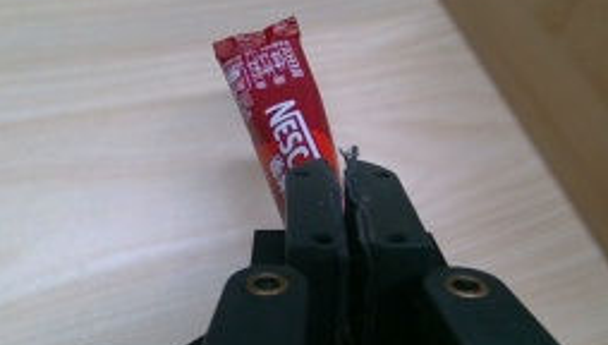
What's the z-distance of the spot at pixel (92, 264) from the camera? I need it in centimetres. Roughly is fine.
Roughly 16 cm from the viewpoint.
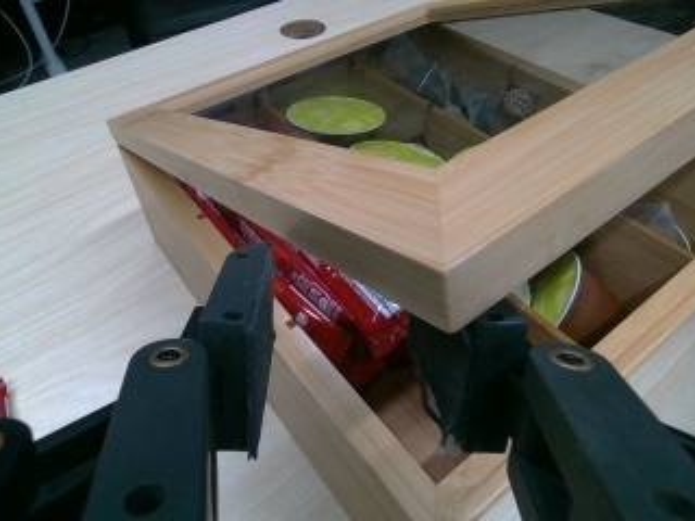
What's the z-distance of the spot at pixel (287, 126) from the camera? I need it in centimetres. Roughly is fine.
Roughly 24 cm from the viewpoint.
